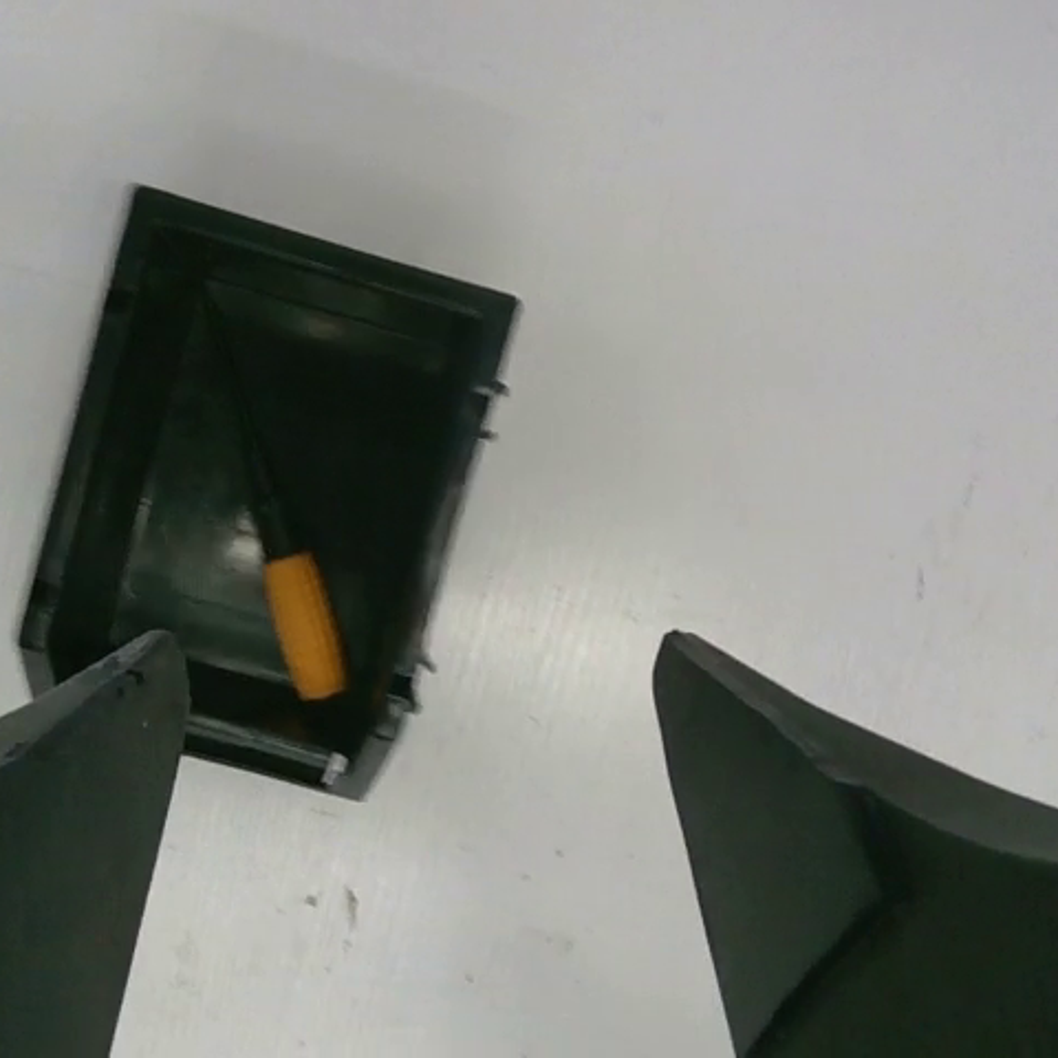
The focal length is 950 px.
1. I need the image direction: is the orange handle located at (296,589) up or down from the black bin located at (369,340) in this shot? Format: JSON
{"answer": "down"}
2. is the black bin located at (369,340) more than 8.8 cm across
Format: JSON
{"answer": true}
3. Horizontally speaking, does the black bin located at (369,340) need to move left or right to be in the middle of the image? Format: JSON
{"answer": "right"}
